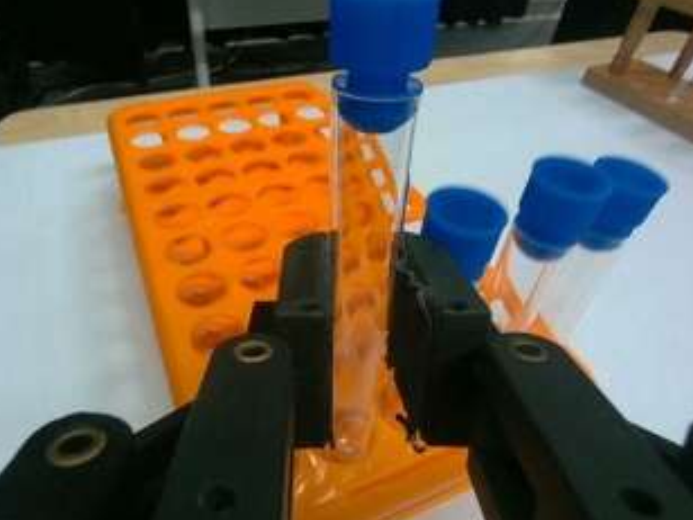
**what depth is the blue cap at pixel (376, 113) at
In cm, please. Tell me briefly.**
Estimated at 6.3 centimetres.

**Estimate how far from the lens the orange rack at pixel (221, 192) is. In cm, please. Tell me briefly.**
Its depth is about 21.5 centimetres.

**Checking: how far is the point at (255, 93) from my camera right now? In cm, please. Tell me briefly.**
It's about 29.1 centimetres away.

**What's the distance between the orange rack at pixel (221, 192) and the blue cap at pixel (376, 113)? In cm, please. Tell me briefly.**
Estimated: 16.3 centimetres.

**What distance separates the point at (316, 95) from the camera? In cm, please. Tell me briefly.**
The camera is 29.4 centimetres from the point at (316, 95).

**How much distance separates the camera from the point at (676, 426)? In cm, please. Tell me briefly.**
Maybe 20.5 centimetres.

**Would you say the point at (484, 246) sits under 4 centimetres away from the camera? True or false?**
False

